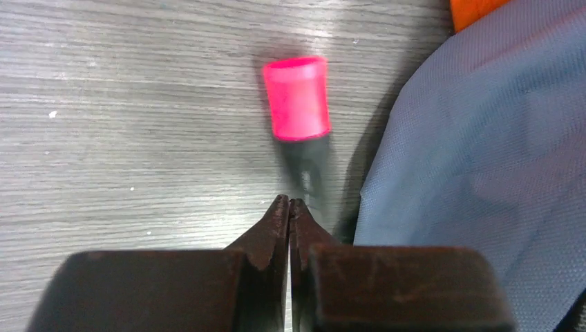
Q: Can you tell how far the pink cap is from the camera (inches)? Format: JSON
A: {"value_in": 4.7}
